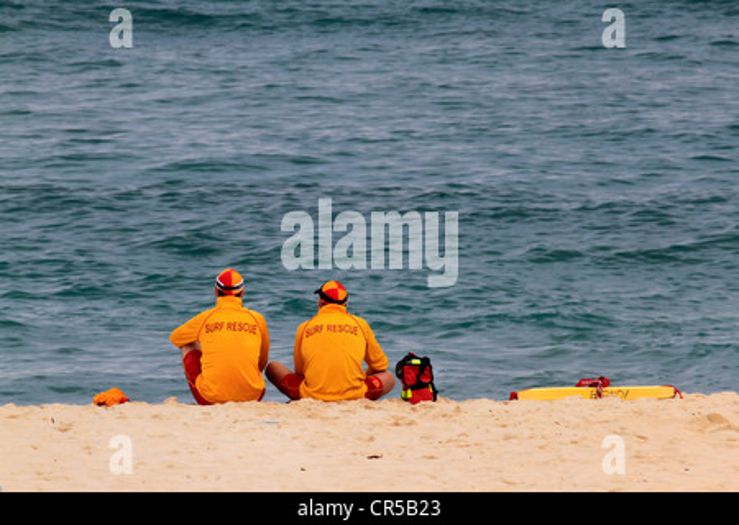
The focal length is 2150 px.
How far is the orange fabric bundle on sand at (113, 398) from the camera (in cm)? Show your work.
Edges: (92, 403), (125, 395)
Physical size: about 31.6 cm
Apparent size = sqrt((125 - 92)^2 + (403 - 395)^2) = 34 px
Distance = focal length * physical size / apparent size = 2150 * 31.6 / 34 = 1998.2 cm
